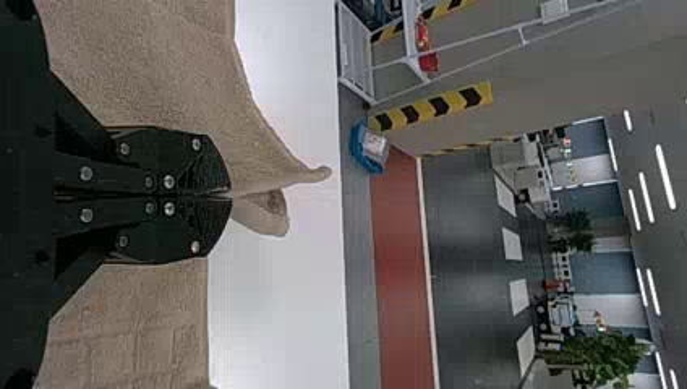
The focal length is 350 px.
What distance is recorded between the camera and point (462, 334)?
3475mm

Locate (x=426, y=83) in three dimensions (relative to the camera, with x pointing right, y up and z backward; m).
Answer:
(0.474, 0.665, -2.131)

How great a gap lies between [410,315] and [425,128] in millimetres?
1322

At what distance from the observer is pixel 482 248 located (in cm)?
473.2

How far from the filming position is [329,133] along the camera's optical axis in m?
0.508

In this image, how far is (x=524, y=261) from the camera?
788.2 cm

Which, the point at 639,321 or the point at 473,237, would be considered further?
the point at 639,321

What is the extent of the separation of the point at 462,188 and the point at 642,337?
38.773 ft

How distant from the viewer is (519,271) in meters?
7.218

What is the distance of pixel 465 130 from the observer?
243.0 cm

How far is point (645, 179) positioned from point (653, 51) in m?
8.729

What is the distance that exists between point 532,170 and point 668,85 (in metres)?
6.223

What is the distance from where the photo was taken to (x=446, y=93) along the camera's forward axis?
6.891 feet

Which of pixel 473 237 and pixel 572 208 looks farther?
pixel 572 208

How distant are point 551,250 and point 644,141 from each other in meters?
6.464

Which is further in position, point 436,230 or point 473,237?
point 473,237

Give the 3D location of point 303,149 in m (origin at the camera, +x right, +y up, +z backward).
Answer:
(-0.058, 0.056, -0.456)

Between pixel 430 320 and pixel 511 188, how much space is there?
6.078 m

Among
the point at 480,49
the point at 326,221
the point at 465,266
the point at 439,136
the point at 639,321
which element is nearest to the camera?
the point at 326,221

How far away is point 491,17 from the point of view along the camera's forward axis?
6.682 ft

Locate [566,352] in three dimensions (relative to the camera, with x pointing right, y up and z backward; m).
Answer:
(4.561, -3.347, -7.308)

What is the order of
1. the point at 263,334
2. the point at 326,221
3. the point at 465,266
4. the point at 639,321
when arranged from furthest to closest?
the point at 639,321 > the point at 465,266 > the point at 326,221 > the point at 263,334

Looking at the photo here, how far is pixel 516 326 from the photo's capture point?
5969 mm
